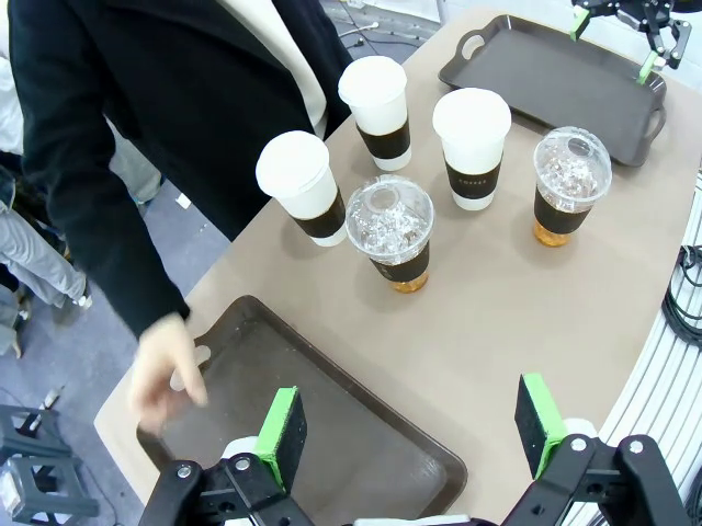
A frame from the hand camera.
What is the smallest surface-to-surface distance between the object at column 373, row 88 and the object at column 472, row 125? 6.2 cm
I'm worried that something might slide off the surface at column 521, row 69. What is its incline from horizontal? 1°
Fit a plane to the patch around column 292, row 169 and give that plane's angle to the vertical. 83°
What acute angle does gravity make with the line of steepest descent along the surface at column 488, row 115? 87°
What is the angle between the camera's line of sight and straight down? 29°
